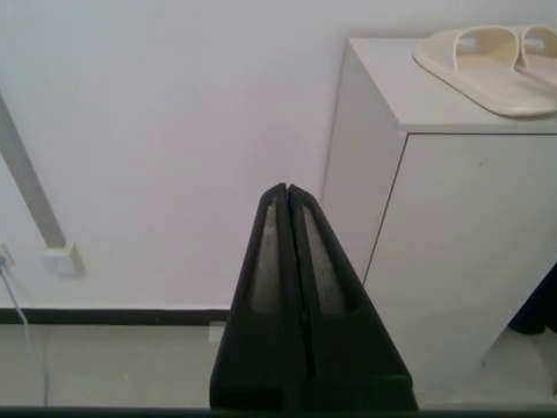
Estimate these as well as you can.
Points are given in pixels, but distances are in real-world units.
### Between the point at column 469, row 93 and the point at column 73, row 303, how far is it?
107.9 cm

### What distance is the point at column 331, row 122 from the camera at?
72.8 cm

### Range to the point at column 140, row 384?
100.1 cm

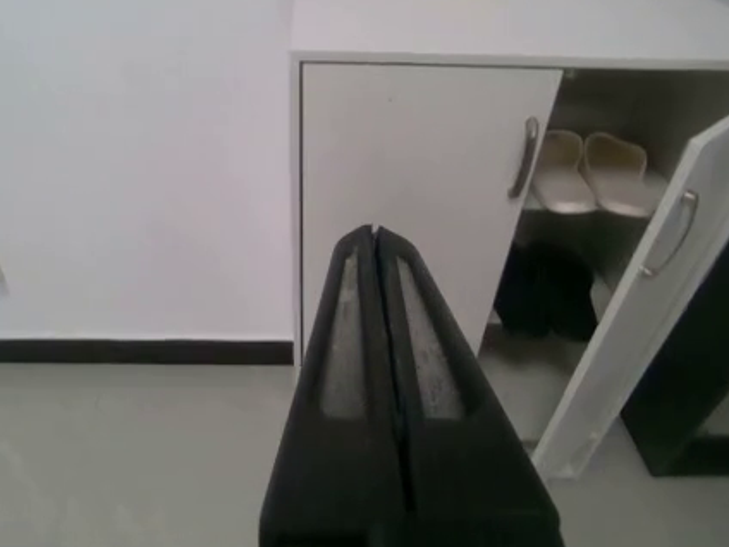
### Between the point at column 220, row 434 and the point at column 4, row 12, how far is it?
85.1 cm

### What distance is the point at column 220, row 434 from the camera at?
117.5 cm

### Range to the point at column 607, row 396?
95.4 cm

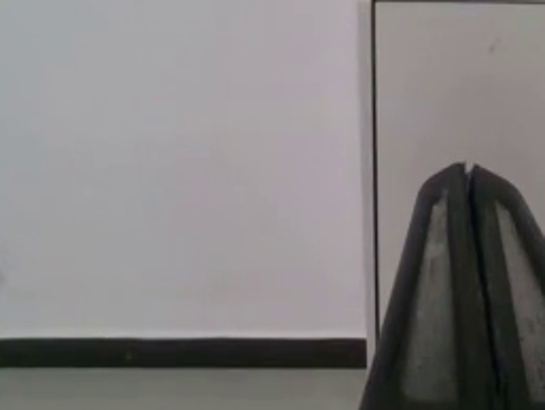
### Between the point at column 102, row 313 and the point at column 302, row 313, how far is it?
33.5 cm

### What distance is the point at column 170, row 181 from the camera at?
104.8 cm

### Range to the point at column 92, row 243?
114.4 cm

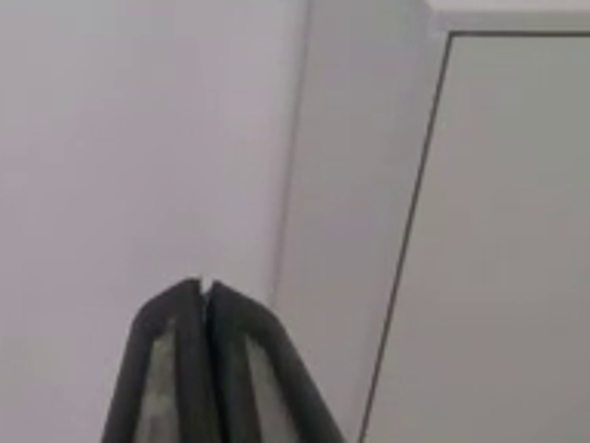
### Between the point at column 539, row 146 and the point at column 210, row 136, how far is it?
37.6 cm

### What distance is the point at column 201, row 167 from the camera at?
88.5 cm

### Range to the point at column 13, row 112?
82.8 cm

